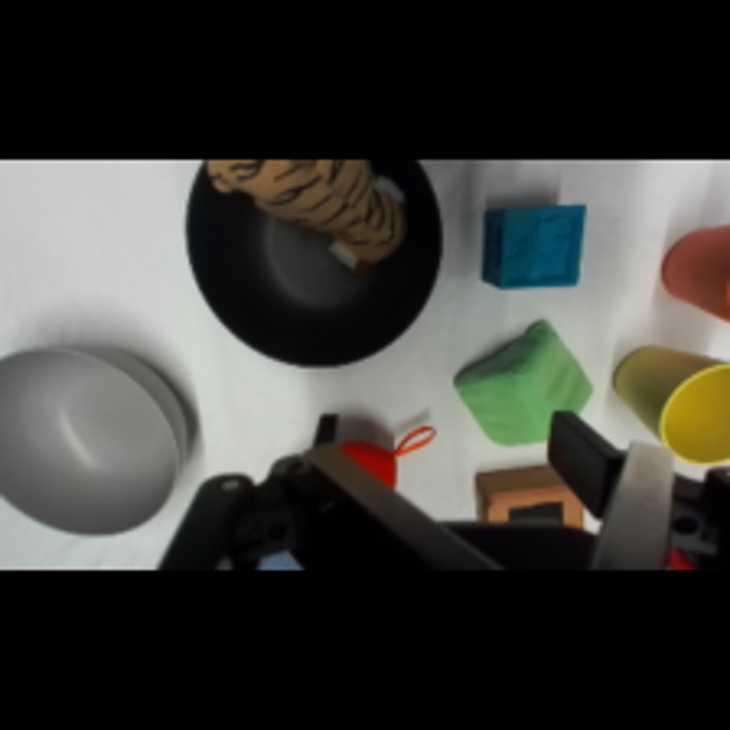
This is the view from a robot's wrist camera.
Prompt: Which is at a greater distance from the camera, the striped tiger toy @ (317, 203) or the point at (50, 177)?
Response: point at (50, 177)

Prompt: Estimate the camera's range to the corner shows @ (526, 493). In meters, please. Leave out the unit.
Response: 0.355

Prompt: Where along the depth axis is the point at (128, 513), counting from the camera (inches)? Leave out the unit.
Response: 14.8

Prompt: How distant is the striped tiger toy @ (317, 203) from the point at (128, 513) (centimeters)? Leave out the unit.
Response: 33.8

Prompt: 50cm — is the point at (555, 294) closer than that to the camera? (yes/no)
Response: Yes

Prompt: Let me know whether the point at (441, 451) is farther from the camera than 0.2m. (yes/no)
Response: Yes

